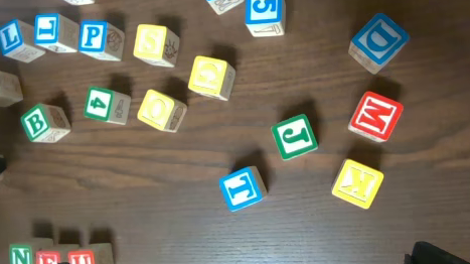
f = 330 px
Is the yellow-faced block at (359, 178)'s width under 0.06 metres? Return a boolean.
true

Before I do anything, I need to know how wide the green-framed cube at (297, 142) is. Report lengths in m.
about 0.030 metres

Give the depth of the green-framed cube at (297, 142) relative to the camera. Report lengths in m.
about 0.263 metres

